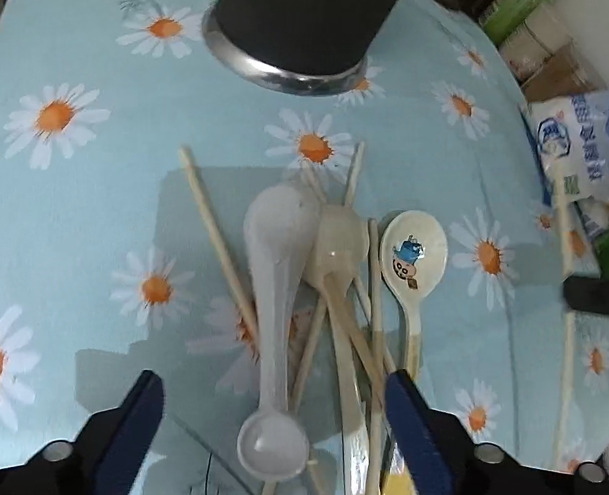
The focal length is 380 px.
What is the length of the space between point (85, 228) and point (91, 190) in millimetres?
20

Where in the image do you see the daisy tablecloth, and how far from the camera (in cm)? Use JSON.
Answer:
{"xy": [59, 212], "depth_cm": 15.4}

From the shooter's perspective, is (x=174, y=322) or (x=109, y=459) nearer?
(x=109, y=459)

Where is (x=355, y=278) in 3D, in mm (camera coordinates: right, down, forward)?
(25, 15, 191)

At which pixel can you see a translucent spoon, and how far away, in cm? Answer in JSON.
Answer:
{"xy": [338, 249], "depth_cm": 17.5}

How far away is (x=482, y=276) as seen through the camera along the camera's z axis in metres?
0.225

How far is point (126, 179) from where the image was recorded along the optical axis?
0.560 ft

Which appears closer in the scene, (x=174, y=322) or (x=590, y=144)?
(x=174, y=322)

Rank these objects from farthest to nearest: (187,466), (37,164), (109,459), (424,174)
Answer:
(424,174)
(37,164)
(187,466)
(109,459)

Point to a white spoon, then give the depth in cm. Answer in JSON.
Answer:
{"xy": [276, 262], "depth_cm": 16.3}

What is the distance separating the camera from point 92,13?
202 millimetres

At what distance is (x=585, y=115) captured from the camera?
10.42 inches

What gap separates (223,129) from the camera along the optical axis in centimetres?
19.9

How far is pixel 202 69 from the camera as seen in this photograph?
0.689 ft

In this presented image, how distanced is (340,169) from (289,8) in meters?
0.096

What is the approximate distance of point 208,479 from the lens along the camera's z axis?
136 mm

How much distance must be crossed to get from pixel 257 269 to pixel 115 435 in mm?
99

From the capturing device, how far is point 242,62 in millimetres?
213

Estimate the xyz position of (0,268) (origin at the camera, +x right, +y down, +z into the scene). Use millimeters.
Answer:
(-138, 7, 135)

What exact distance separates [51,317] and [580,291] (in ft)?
0.800
